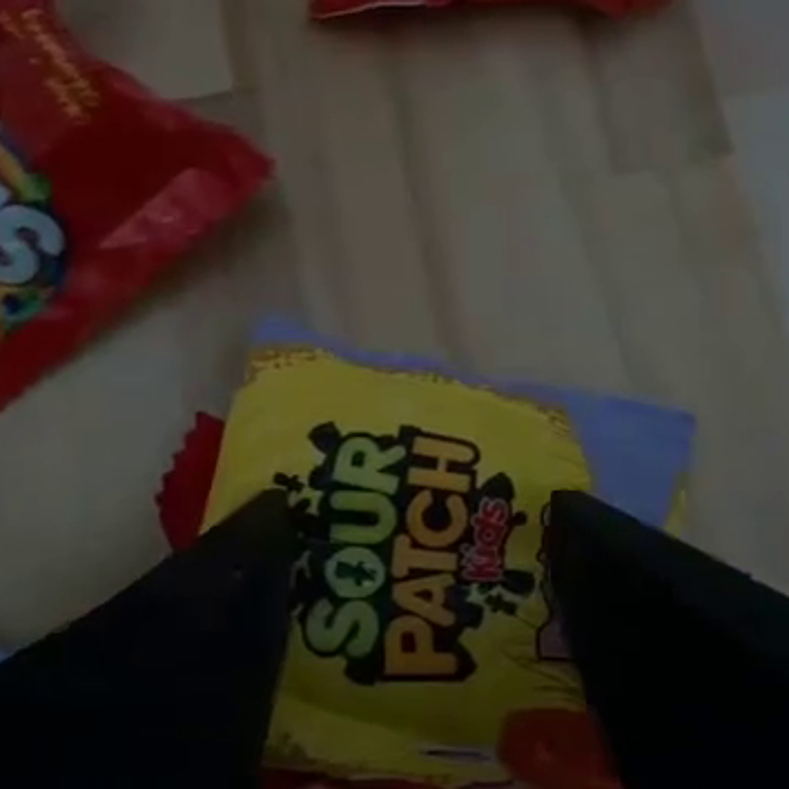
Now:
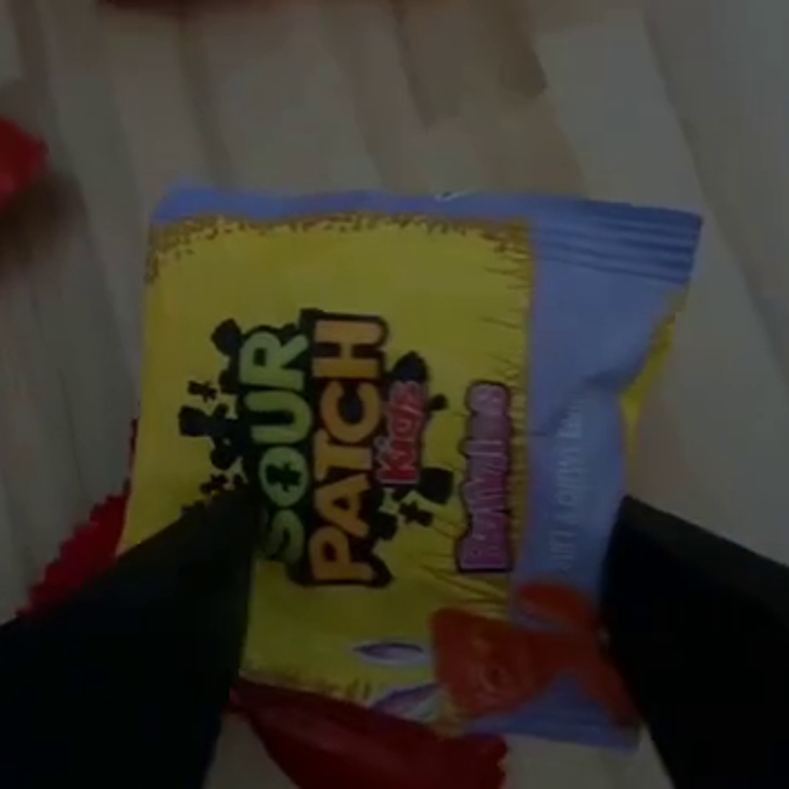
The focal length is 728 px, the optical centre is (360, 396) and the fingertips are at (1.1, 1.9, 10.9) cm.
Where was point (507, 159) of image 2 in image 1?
[690, 217]
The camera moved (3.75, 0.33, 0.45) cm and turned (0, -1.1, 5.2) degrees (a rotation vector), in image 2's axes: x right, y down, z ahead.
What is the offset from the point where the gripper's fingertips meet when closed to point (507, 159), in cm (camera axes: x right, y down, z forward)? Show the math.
Same point in image 1: (690, 217)
Lens distortion: small
Corrected for the turn = (690, 217) rotated by (0, 1.1, -5.2) degrees = (689, 185)
Disparity in x = 689 - 507 = 182 px
Pixels from centre = 689 - 360 = 329 px
Depth = (focal length × move right - pixels from centre × move ahead) / disparity = (728 × 3.75 - 329 × 0.45) / 182 = (2730 - 148.05) / 182 = 2581.95 / 182 = 14.2 cm
Right of the camera = (x - centre x) × depth / focal length = (507 - 360) × 14.2 / 728 = 2.9 cm
Down from the camera = (y - centre y) × depth / focal length = (159 - 396) × 14.2 / 728 = -4.6 cm
From the fingertips = (right, down, depth) - fingertips = (2.9, -4.6, 14.2) - (1.1, 1.9, 10.9) = (1.8, -6.5, 3.3) cm
Is that point where the fingertips would close? no
